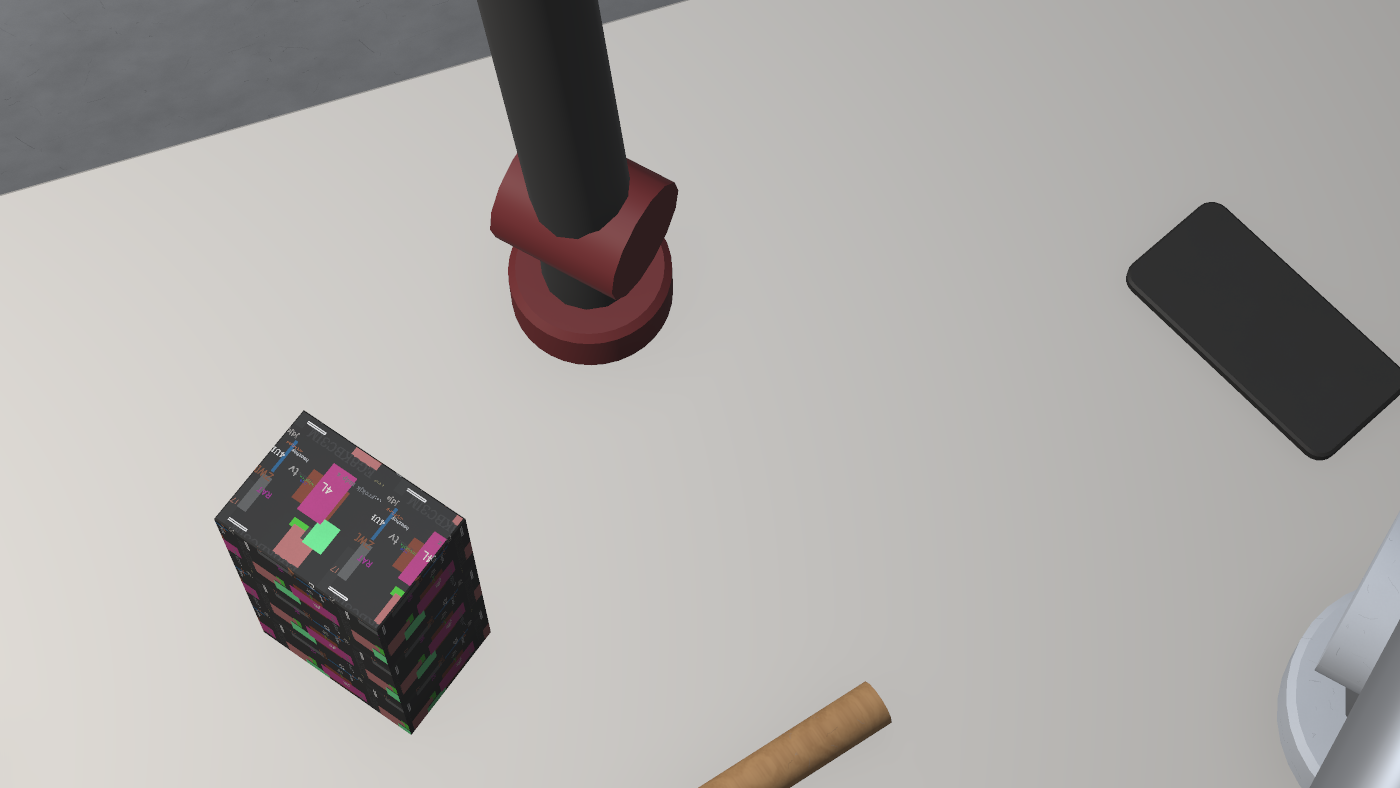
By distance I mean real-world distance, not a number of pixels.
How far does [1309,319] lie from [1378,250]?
62 millimetres

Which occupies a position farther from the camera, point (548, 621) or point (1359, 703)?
point (548, 621)

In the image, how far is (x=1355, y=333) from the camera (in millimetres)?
1565

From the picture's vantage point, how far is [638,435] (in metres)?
1.554

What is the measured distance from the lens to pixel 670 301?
1.572 m

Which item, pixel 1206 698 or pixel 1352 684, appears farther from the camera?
pixel 1206 698

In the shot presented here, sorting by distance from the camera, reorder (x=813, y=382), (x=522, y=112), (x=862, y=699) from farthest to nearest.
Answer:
(x=813, y=382), (x=862, y=699), (x=522, y=112)

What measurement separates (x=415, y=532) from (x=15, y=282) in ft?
1.166

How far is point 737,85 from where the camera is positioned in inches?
64.45

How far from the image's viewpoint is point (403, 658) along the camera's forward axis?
1.401 m

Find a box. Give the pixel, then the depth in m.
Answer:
[357,571], 1.352 m

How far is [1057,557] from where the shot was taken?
5.002 feet

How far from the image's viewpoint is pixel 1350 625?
4.345ft

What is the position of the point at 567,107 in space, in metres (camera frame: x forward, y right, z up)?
(1.323, -0.059, 0.128)

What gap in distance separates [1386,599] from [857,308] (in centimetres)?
37.2

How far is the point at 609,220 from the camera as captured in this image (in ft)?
4.782

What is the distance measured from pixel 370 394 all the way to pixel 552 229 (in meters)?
0.165

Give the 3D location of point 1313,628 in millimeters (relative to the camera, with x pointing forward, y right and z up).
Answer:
(1473, 306, -117)
